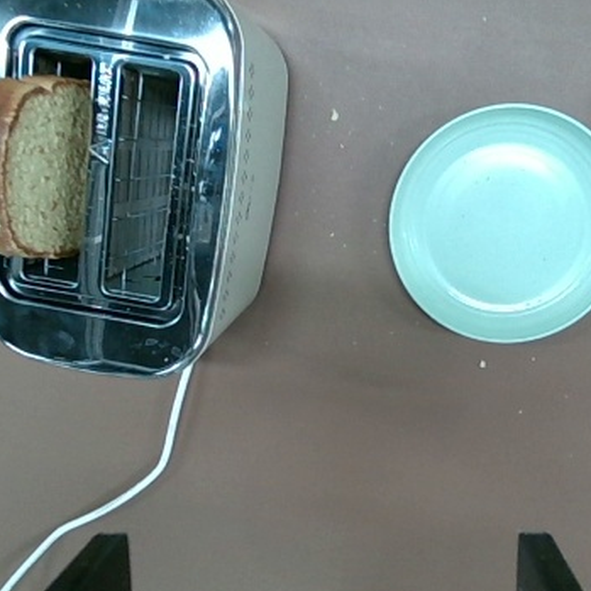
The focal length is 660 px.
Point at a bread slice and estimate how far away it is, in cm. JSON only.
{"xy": [33, 131], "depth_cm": 35.9}
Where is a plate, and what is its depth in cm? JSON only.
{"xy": [510, 202], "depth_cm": 55.5}
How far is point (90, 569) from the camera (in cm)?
13.0
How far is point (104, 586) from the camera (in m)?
0.14
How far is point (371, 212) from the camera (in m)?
0.57
